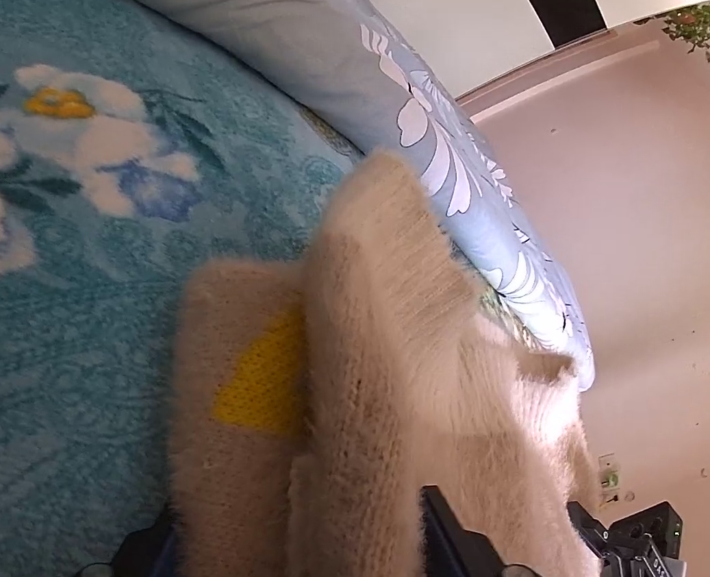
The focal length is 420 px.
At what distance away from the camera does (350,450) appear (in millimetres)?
90

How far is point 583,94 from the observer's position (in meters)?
2.53

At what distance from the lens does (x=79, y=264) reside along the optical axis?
0.11 meters

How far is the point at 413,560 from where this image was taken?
0.283 ft

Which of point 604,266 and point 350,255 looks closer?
point 350,255

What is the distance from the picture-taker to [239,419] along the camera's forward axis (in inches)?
3.87

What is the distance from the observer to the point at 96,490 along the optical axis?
8.3 centimetres

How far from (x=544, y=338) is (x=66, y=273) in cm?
69.3

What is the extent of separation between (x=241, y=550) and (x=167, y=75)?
8.52 inches

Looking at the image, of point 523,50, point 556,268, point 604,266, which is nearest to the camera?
point 556,268

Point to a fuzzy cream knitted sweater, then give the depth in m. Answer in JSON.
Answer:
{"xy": [363, 419], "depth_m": 0.095}

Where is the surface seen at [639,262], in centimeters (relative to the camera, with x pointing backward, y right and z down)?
(-188.5, 151.1, -22.9)

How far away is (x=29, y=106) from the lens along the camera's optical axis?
114 mm

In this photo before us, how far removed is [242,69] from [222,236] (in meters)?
0.15

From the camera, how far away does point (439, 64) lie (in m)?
1.48

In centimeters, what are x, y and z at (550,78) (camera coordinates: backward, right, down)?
(-271.6, 150.2, -167.5)

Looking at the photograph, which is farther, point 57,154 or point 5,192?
point 57,154

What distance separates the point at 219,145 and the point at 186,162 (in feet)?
0.10
